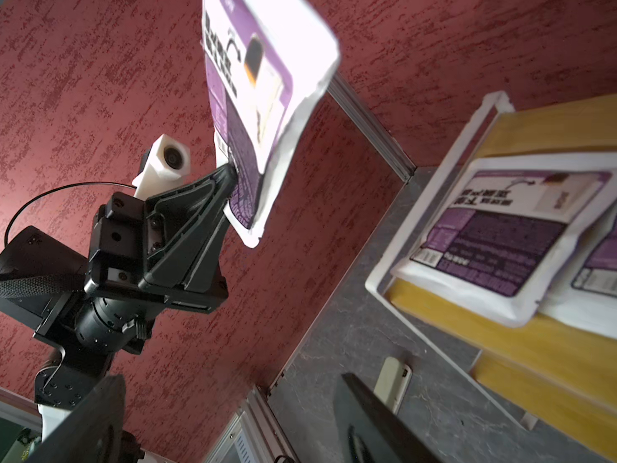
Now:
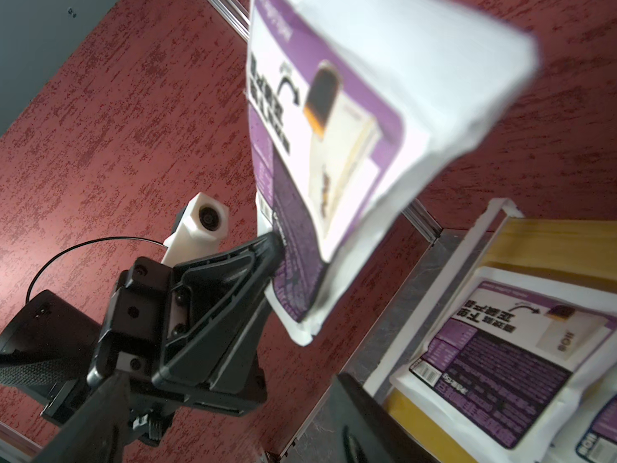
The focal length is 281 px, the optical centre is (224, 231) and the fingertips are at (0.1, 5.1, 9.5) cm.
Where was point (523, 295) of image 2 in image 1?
[519, 173]
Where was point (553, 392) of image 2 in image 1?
[550, 243]
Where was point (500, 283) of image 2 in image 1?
[495, 169]
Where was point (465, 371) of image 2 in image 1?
[466, 246]
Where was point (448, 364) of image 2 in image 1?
[449, 244]
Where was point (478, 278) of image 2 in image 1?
[472, 170]
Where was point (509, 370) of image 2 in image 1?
[509, 235]
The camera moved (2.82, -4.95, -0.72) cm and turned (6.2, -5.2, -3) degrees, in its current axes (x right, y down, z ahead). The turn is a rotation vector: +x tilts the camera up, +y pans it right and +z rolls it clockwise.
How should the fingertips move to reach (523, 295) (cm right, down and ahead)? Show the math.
In image 1: (519, 173)
Lens distortion: small, but non-square pixels can throw off triangulation
Depth by eye ≈ 20.2 cm
Right of the camera ≈ 21.6 cm
Down from the camera ≈ 4.3 cm
Offset = (right, down, depth) - fingertips = (21.6, 4.3, 20.2) - (0.1, 5.1, 9.5) = (21.5, -0.8, 10.7) cm
Would the fingertips close on that exact spot? no
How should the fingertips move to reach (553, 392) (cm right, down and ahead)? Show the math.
In image 1: (550, 243)
Lens distortion: small, but non-square pixels can throw off triangulation
Depth by eye ≈ 15.8 cm
Right of the camera ≈ 18.5 cm
Down from the camera ≈ 8.5 cm
Offset = (right, down, depth) - fingertips = (18.5, 8.5, 15.8) - (0.1, 5.1, 9.5) = (18.4, 3.4, 6.3) cm
Would the fingertips close on that exact spot? no
